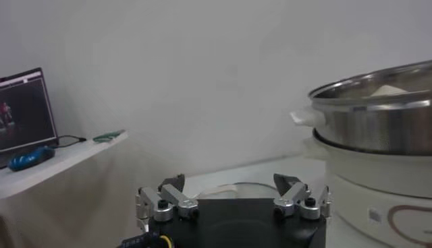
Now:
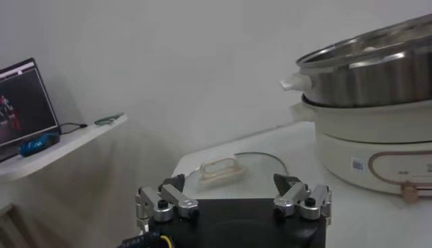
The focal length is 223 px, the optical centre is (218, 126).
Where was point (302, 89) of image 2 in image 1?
[314, 125]
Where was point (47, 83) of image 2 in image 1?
[52, 93]
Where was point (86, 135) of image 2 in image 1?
[83, 152]
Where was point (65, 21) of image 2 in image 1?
[77, 35]
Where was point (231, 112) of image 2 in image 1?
[235, 138]
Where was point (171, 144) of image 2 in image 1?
[170, 165]
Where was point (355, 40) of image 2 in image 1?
[371, 75]
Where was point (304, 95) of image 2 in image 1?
[315, 130]
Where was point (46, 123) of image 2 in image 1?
[45, 134]
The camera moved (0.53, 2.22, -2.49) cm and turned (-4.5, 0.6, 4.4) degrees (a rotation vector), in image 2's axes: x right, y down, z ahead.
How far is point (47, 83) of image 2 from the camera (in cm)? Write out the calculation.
Same point in image 1: (52, 93)
Lens distortion: small
Corrected for the turn = (52, 93) rotated by (4.5, -0.6, -4.4) degrees = (43, 88)
Parallax in y = 88 - 83 = 5 px, too small to triangulate
Depth by eye: about 78.6 cm
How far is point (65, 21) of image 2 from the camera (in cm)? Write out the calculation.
Same point in image 1: (77, 35)
Lens distortion: small
Corrected for the turn = (77, 35) rotated by (4.5, -0.6, -4.4) degrees = (61, 25)
Parallax in x = 61 - 65 = -4 px, too small to triangulate
Depth by eye: about 71.4 cm
